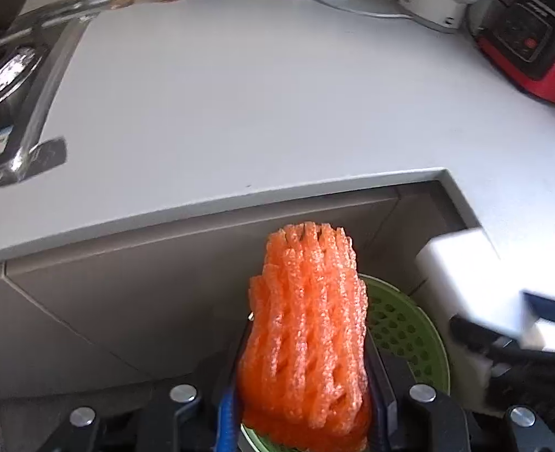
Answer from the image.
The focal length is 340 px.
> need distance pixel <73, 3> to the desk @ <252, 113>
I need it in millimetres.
561
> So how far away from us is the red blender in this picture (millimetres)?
421
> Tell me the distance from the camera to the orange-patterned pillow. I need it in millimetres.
no orange-patterned pillow in view
